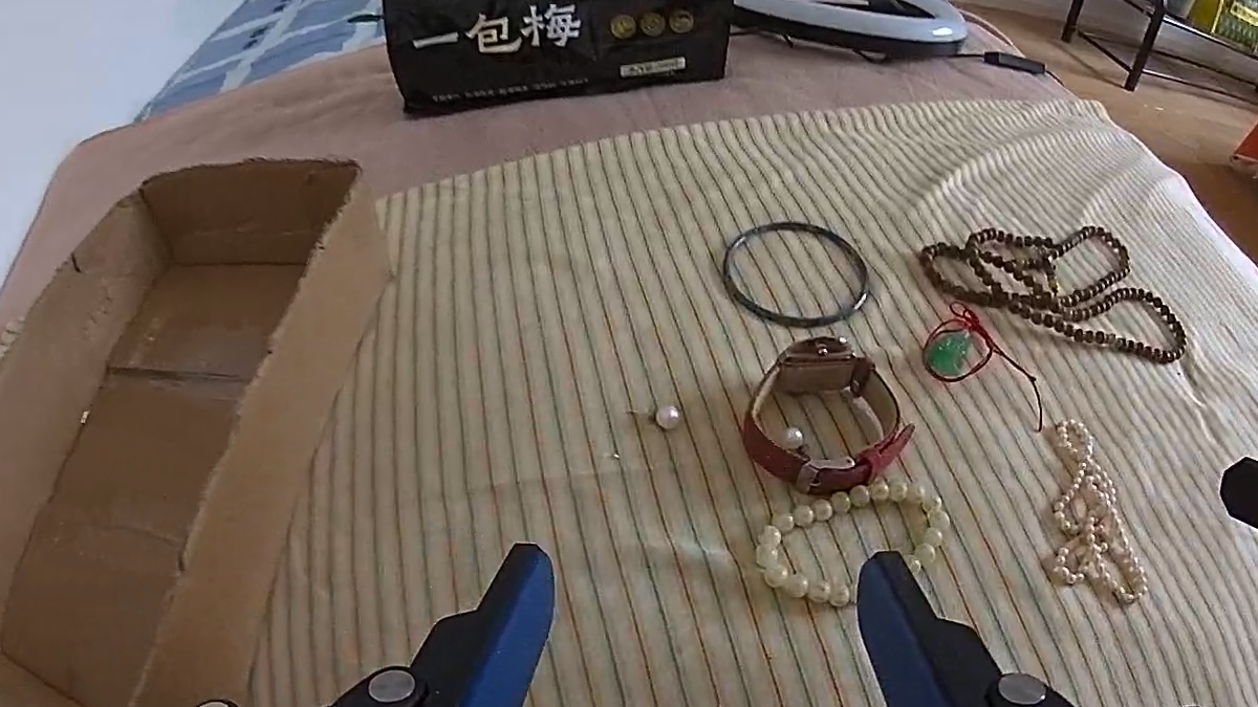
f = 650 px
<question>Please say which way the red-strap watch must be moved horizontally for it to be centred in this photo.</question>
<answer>Left.</answer>
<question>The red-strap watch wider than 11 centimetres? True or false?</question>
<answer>False.</answer>
